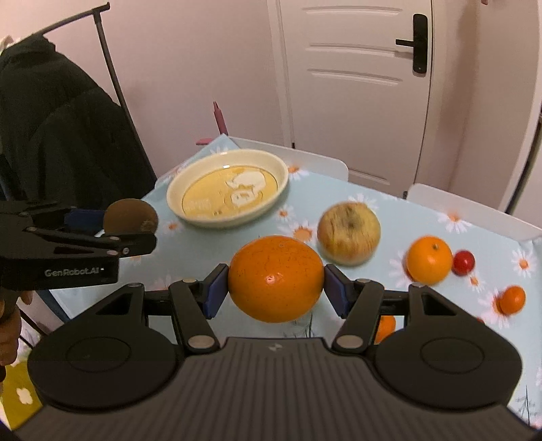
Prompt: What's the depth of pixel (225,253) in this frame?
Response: 326 millimeters

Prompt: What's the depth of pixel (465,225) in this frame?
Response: 299 millimeters

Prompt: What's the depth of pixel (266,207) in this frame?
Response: 347 millimeters

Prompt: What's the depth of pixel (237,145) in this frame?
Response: 510 millimeters

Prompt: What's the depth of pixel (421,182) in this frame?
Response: 1171 millimeters

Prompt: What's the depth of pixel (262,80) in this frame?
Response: 1210 millimeters

